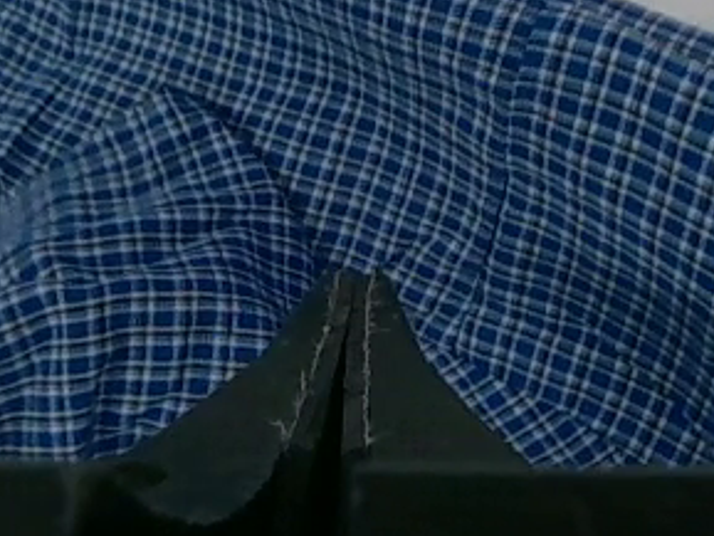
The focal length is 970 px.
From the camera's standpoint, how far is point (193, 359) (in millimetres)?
233

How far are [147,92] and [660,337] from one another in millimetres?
141

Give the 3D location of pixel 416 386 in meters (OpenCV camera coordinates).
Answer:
(0.006, 0.012, 0.099)

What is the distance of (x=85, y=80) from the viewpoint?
0.257 meters

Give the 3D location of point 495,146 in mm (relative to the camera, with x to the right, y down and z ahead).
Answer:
(30, -27, 211)

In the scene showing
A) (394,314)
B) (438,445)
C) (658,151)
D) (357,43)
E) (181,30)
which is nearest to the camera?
(438,445)

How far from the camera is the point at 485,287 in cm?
23.2

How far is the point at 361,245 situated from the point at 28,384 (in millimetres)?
86

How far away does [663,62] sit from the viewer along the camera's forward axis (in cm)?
18.2

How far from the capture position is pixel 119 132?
0.804 feet

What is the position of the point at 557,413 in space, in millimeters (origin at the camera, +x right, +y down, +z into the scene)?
(47, 34, 229)

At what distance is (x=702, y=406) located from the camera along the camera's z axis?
21.0 cm

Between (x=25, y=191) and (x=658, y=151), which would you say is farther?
(x=25, y=191)

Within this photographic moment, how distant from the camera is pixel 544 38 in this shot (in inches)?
7.50

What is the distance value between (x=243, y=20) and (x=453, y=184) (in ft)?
0.216

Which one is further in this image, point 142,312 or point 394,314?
point 142,312

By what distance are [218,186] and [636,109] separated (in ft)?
0.339

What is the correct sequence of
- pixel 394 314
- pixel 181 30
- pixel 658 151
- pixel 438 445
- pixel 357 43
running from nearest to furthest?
pixel 438 445 < pixel 394 314 < pixel 658 151 < pixel 357 43 < pixel 181 30

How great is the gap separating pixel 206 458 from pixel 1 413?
174 mm

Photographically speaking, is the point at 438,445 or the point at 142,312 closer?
the point at 438,445

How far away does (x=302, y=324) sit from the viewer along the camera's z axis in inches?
4.73

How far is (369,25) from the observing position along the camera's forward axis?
21.0cm
